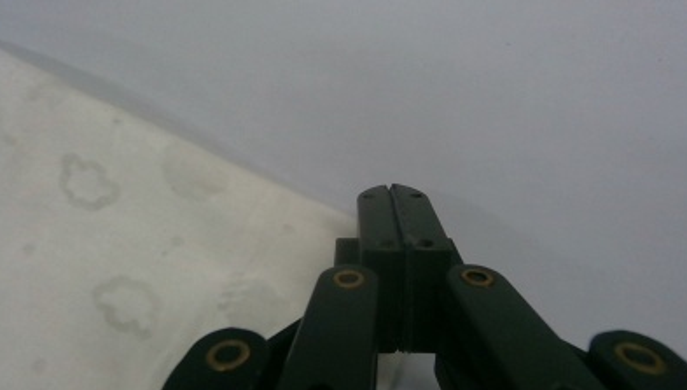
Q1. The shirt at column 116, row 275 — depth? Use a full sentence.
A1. The shirt at column 116, row 275 is at a depth of 4.3in.

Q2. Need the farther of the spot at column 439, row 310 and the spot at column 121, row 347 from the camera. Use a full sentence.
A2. When the spot at column 439, row 310 and the spot at column 121, row 347 are compared by camera distance, the farther is the spot at column 121, row 347.

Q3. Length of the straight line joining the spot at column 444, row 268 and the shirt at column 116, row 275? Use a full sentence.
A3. A string stretched from the spot at column 444, row 268 to the shirt at column 116, row 275 would measure 3.6in.

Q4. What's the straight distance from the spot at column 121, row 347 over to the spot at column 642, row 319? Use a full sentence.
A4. The distance of the spot at column 121, row 347 from the spot at column 642, row 319 is about 5.4in.

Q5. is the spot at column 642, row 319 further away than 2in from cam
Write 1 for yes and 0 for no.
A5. 1

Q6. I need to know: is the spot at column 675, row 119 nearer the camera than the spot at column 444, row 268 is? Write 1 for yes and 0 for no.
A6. 0

